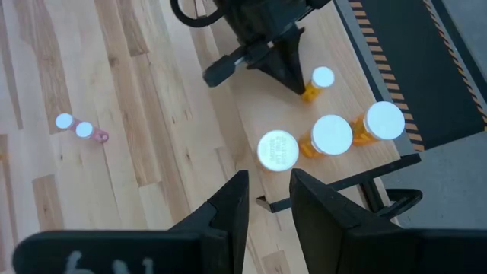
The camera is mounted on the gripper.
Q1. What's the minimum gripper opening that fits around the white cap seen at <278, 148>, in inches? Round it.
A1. 2 inches

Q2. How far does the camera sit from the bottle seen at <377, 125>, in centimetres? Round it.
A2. 28 centimetres

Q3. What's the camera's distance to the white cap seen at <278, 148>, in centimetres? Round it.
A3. 27 centimetres

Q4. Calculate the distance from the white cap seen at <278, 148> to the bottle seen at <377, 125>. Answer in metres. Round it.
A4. 0.12 metres

